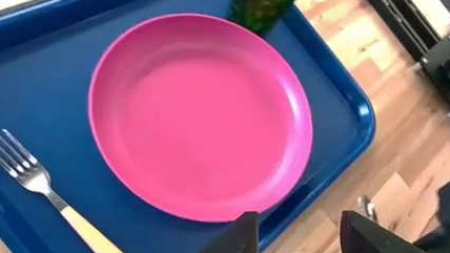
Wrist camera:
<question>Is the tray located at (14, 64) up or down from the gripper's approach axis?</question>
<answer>up</answer>
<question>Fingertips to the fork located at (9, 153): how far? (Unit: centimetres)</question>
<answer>about 34.3 centimetres</answer>
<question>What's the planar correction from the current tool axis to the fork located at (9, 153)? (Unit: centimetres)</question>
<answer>left 26.5 centimetres, down 4.2 centimetres</answer>
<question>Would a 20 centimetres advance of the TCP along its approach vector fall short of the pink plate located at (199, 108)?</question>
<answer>yes</answer>
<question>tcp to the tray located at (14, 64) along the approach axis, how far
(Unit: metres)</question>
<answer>about 0.270 metres</answer>
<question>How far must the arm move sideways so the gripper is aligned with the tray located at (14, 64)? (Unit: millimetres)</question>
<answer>left 281 millimetres</answer>
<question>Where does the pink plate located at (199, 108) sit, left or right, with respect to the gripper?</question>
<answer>left</answer>
